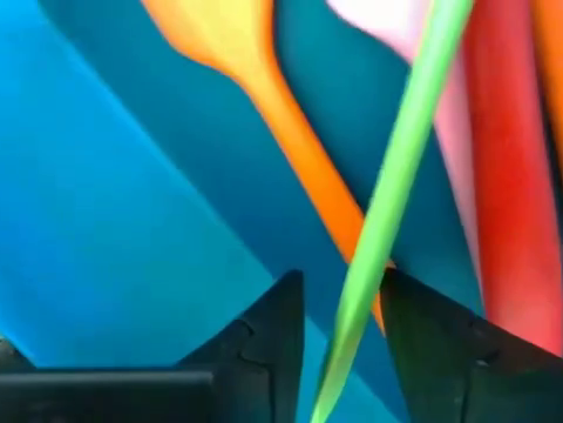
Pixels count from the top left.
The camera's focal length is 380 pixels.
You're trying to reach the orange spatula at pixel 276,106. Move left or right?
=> Hmm, left.
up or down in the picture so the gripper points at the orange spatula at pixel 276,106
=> The answer is up.
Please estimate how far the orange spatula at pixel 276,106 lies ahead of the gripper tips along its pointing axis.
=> Still 0.7 in.
